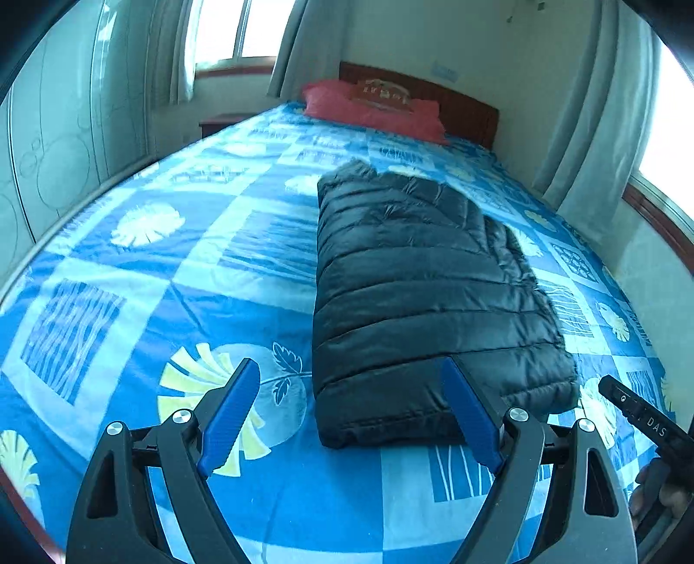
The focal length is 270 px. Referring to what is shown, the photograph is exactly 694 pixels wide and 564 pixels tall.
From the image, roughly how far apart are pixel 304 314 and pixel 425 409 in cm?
16.2

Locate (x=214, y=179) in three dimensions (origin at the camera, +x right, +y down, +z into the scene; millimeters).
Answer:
(-280, -228, 461)

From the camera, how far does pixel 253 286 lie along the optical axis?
0.28 m

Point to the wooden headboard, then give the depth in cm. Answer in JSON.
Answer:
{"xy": [460, 104], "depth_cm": 134.4}

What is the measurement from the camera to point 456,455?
18.7 cm

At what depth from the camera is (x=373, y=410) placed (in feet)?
0.49

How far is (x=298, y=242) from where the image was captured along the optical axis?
1.166 ft

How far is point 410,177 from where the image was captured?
1.137 ft

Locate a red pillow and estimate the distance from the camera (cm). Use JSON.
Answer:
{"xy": [372, 112], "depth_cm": 116.2}

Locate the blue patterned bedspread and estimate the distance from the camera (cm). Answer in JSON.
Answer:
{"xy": [182, 269], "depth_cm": 27.1}

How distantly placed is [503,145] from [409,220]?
1.64m

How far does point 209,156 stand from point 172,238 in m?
0.40

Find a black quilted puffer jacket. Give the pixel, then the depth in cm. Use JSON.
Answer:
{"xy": [425, 295], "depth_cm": 19.7}

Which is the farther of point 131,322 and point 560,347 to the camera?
point 131,322

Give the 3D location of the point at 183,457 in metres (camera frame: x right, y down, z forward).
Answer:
(-0.045, 0.044, 0.050)

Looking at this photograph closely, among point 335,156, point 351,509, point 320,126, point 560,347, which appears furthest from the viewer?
point 320,126

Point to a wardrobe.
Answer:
(48, 143)

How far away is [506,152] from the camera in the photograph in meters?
1.28

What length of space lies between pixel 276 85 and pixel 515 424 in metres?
1.94

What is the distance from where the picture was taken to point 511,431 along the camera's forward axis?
2.51 inches

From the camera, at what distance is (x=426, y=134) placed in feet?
3.91

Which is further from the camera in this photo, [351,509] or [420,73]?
[420,73]
